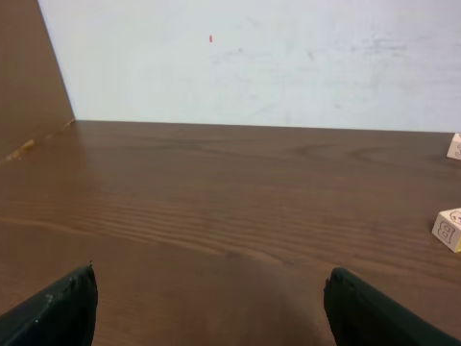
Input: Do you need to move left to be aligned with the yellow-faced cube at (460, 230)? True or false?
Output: False
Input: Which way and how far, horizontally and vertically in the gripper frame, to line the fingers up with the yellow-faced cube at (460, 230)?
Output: 9.5in to the right, then 4.2in down
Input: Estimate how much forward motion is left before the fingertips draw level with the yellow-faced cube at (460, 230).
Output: Approx. 6.8in
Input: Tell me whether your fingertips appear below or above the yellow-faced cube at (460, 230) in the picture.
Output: Below
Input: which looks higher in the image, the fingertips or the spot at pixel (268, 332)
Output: The fingertips
